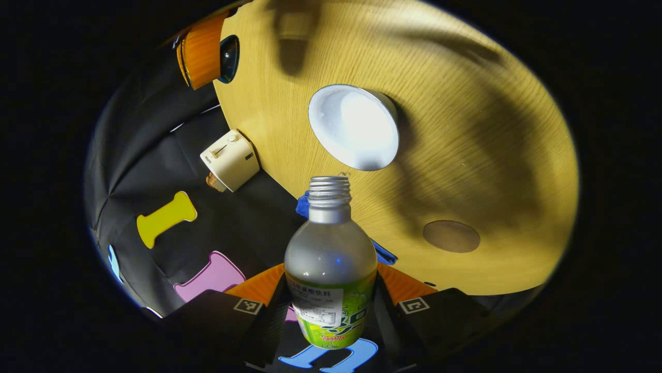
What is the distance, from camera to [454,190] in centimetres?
13.0

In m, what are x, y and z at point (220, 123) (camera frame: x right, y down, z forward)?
(-0.470, -0.318, 0.540)

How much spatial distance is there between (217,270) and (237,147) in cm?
39.9

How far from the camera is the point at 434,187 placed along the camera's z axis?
0.482ft

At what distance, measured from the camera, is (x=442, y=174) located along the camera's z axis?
0.422ft

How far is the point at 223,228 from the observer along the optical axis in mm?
415

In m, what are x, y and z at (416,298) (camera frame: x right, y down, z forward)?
(0.047, 0.067, 0.062)

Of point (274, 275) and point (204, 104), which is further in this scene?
point (204, 104)

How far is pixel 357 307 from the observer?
0.241ft

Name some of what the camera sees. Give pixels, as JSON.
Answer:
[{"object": "teacup", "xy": [354, 127]}, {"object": "water bottle", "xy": [331, 269]}]

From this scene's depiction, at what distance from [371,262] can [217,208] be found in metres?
0.528

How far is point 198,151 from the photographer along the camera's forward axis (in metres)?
0.474

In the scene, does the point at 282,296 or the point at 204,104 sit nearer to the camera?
the point at 282,296

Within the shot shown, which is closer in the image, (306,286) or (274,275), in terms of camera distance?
(306,286)

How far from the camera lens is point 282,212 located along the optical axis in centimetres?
50.0

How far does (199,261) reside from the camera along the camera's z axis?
33.1cm

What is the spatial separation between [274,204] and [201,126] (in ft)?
1.648

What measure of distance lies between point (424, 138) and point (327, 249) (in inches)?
4.84
